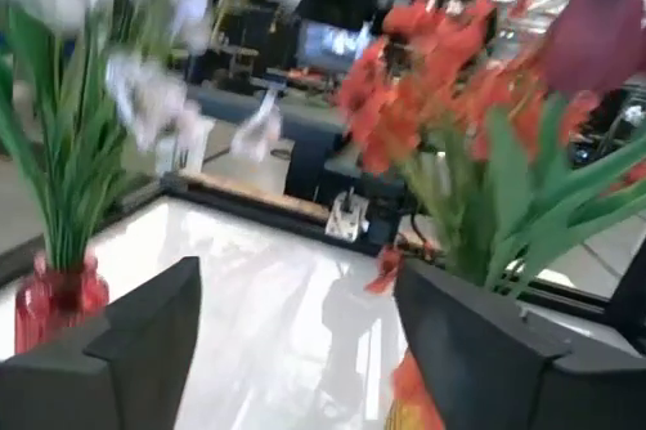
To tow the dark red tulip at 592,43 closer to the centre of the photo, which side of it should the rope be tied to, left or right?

Left.

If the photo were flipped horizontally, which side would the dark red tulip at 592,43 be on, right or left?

Left.

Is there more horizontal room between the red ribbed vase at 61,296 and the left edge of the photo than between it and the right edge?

No.

